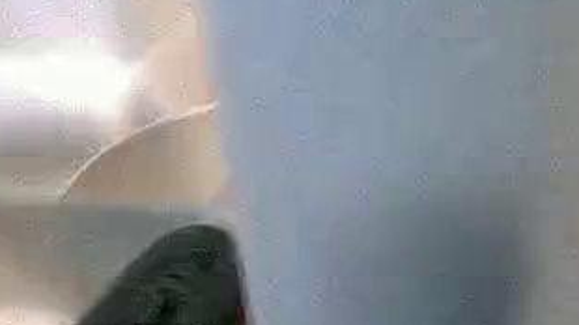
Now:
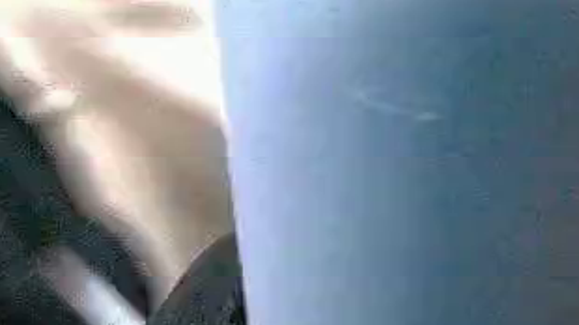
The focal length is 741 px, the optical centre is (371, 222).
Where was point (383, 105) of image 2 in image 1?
moved
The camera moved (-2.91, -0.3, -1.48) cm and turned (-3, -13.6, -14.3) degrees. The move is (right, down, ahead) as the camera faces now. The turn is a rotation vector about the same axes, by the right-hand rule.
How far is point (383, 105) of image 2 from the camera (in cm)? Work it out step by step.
Match in image 1: it moved, so can't triangulate
Depth: about 4.9 cm
